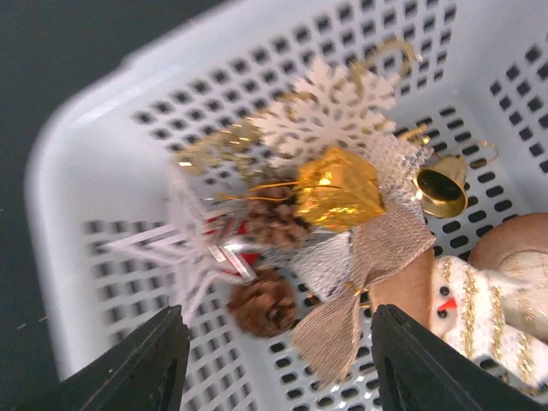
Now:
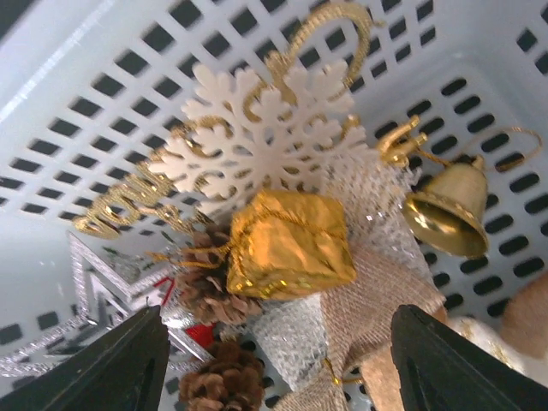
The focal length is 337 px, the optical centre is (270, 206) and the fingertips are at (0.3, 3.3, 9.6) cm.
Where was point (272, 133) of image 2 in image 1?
[340, 113]
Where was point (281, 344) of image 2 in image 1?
[316, 268]
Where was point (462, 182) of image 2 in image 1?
[453, 165]
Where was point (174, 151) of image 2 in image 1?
[275, 113]
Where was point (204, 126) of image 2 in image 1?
[301, 99]
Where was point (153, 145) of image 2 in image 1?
[259, 107]
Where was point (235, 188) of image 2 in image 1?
[301, 150]
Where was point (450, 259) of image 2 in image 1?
[437, 222]
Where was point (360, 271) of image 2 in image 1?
[386, 212]
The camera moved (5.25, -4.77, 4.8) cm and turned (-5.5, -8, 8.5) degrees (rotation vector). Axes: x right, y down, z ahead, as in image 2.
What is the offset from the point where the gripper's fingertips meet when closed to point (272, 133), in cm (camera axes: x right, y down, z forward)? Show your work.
Match in image 1: (340, 113)
Lens distortion: small
Corrected for the turn = (340, 113) rotated by (5.5, 8, -8.5) degrees = (376, 59)
Disparity in x = 376 - 272 = 104 px
Pixels from centre = 376 - 270 = 106 px
Depth = (focal length · move right - pixels from centre · move ahead) / disparity = (337 · 5.25 - 106 · 4.8) / 104 = (1769.25 - 508.8) / 104 = 1260.45 / 104 = 12.1 cm
Right of the camera = (x - centre x) · depth / focal length = (272 - 270) · 12.1 / 337 = 0.1 cm
Down from the camera = (y - centre y) · depth / focal length = (133 - 206) · 12.1 / 337 = -2.6 cm
Offset = (right, down, depth) - fingertips = (0.1, -2.6, 12.1) - (0.3, 3.3, 9.6) = (-0.2, -5.9, 2.5) cm
If I closed now, would that point be between the fingertips? no
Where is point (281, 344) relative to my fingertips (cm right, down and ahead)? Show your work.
Match in image 1: (316, 268)
Lens distortion: small
Corrected for the turn = (316, 268) rotated by (5.5, 8, -8.5) degrees = (371, 225)
Disparity in y = 225 - 344 = -119 px
Pixels from centre = 225 - 206 = 19 px
Depth = (focal length · move down - pixels from centre · move ahead) / disparity = (337 · (-4.77) - 19 · 4.8) / (-119) = (-1607.49 - 91.2) / (-119) = -1698.69 / (-119) = 14.3 cm
Right of the camera = (x - centre x) · depth / focal length = (281 - 270) · 14.3 / 337 = 0.5 cm
Down from the camera = (y - centre y) · depth / focal length = (344 - 206) · 14.3 / 337 = 5.9 cm
Offset = (right, down, depth) - fingertips = (0.5, 5.9, 14.3) - (0.3, 3.3, 9.6) = (0.2, 2.6, 4.7) cm
If I closed now, would that point be between the fingertips? no
